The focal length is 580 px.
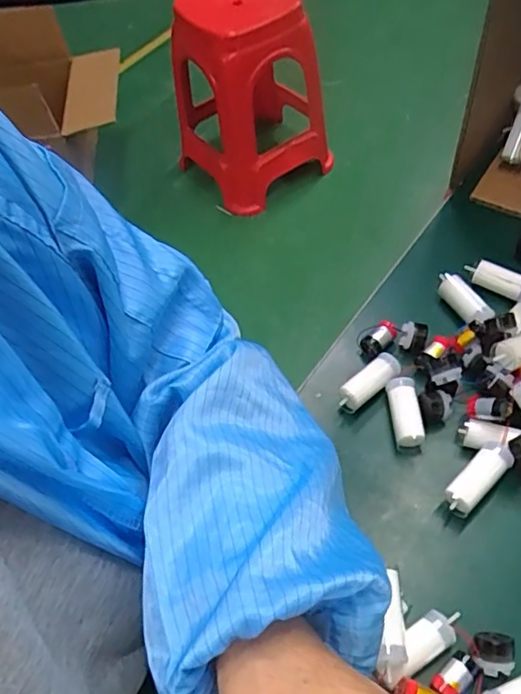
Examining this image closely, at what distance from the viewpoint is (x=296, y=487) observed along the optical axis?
0.293 m

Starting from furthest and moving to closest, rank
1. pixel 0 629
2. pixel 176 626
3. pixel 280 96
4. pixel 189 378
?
pixel 280 96 → pixel 189 378 → pixel 176 626 → pixel 0 629

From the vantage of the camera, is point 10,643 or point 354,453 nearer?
point 10,643

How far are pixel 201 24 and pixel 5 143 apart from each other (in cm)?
132.4

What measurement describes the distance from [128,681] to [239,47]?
143.1cm

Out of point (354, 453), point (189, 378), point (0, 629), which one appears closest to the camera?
point (0, 629)

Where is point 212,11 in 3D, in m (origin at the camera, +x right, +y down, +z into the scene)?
(-0.109, -0.768, 1.393)

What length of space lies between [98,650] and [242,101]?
4.621 ft

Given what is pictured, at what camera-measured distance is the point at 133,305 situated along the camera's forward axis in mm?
300

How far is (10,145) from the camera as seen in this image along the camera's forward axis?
0.250m

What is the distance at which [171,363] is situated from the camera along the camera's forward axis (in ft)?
1.120

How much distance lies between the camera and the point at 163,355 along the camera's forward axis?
34.3 centimetres

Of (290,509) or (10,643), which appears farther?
(290,509)

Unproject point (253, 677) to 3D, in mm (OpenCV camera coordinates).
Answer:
(-3, 122, 209)

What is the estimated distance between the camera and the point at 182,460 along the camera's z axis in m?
0.291

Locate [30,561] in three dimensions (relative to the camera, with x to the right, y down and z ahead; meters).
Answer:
(-0.096, 0.090, 0.242)

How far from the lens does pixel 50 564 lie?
24.8 centimetres

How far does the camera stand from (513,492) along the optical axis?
0.381m

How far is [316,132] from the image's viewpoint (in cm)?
160.5

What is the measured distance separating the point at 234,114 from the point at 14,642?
1452 millimetres

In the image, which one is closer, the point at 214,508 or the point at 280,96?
the point at 214,508

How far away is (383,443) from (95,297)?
0.754 ft

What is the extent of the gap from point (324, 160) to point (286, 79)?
9.78 inches
